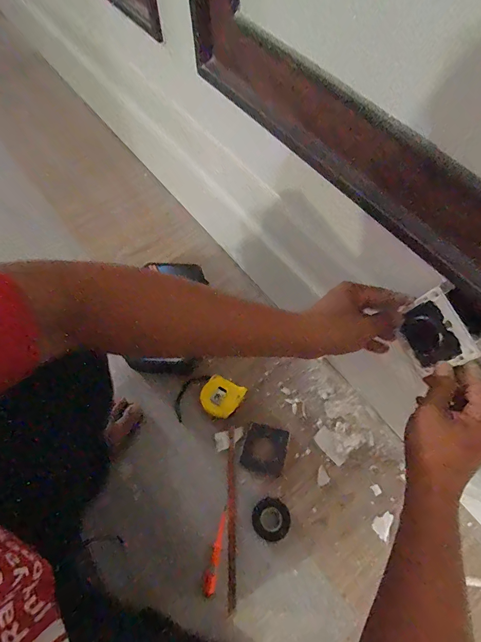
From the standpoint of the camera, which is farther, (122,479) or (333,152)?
(122,479)

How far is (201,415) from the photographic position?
67.4cm

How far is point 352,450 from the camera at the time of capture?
64.8 cm

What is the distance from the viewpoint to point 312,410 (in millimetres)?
684

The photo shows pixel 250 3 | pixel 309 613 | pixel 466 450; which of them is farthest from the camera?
pixel 309 613

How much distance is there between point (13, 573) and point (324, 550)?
0.513 m

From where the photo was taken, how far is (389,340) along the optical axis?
403mm

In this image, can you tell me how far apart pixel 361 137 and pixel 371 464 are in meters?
0.563

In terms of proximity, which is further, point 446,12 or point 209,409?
point 209,409

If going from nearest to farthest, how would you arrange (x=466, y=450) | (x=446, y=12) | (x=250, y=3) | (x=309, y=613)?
(x=466, y=450)
(x=250, y=3)
(x=446, y=12)
(x=309, y=613)

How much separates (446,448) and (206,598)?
488 millimetres

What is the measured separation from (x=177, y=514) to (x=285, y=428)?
0.258 metres

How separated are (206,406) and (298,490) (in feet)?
0.763

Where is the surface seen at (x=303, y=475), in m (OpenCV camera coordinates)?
(0.121, 0.293, 0.636)

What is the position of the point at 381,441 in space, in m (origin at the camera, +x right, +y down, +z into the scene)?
(0.274, 0.235, 0.651)

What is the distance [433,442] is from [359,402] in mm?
370

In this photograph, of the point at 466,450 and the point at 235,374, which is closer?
the point at 466,450

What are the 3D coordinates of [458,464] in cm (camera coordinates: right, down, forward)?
(20.1, 13.3, 30.9)

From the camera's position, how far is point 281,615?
0.556 m

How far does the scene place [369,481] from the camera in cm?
62.5

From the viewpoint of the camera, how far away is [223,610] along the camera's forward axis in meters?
0.550

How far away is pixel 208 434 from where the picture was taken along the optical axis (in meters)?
0.668

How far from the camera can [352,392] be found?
2.269ft
